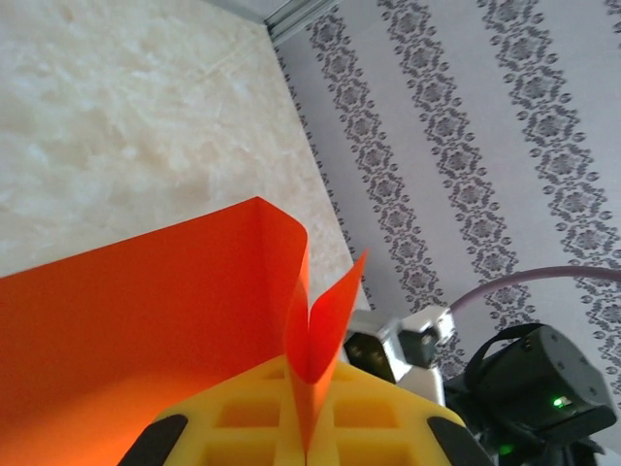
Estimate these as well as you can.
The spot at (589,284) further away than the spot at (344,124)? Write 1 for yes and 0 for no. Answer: 0
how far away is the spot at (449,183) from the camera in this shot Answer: 64.2 centimeters
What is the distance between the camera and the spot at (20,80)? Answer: 28.7 centimeters
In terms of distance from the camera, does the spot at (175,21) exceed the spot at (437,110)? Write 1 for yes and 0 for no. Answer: 0
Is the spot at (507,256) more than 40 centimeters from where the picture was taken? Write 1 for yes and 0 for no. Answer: 1
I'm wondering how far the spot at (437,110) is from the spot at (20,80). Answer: 56.1 centimeters
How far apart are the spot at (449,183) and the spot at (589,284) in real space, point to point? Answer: 25.8 centimeters
